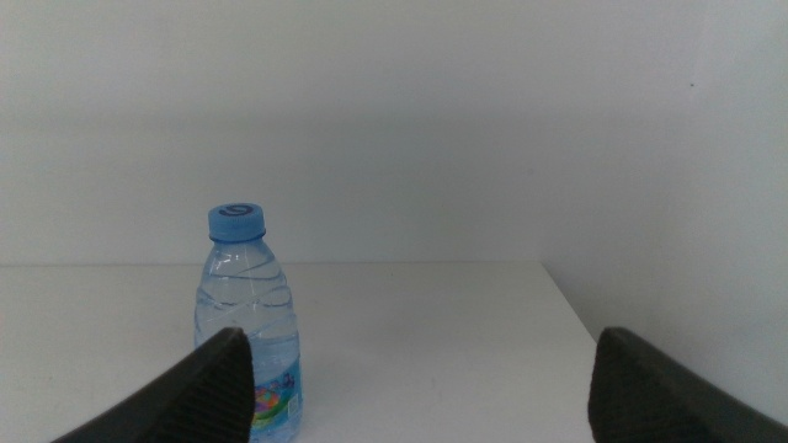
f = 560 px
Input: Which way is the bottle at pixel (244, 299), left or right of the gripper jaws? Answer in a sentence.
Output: Measured against the claw, the bottle at pixel (244, 299) lies left.
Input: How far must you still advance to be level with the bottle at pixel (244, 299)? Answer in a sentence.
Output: For the fingertips to be even with the bottle at pixel (244, 299), the arm must advance 18.7 cm.
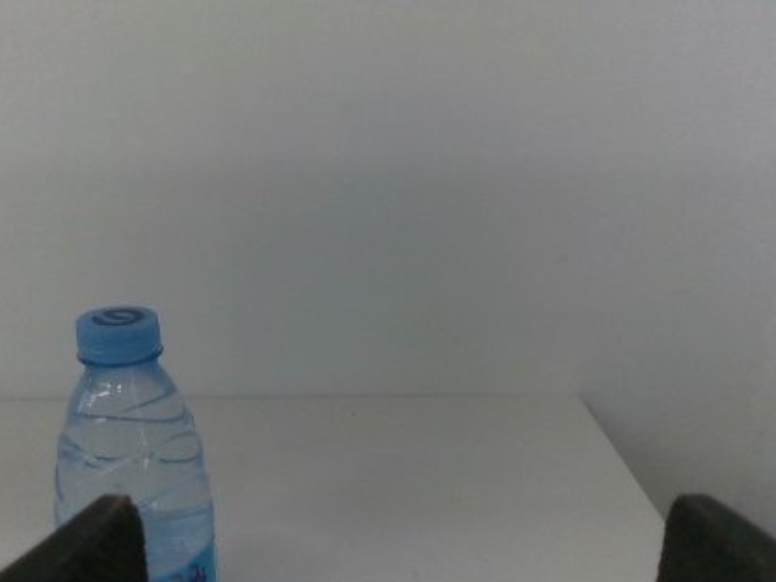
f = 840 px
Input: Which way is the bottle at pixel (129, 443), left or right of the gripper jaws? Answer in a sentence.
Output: Measured against the claw, the bottle at pixel (129, 443) lies left.
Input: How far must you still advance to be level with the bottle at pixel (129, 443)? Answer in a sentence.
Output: For the fingertips to be even with the bottle at pixel (129, 443), the arm must advance 18.8 cm.
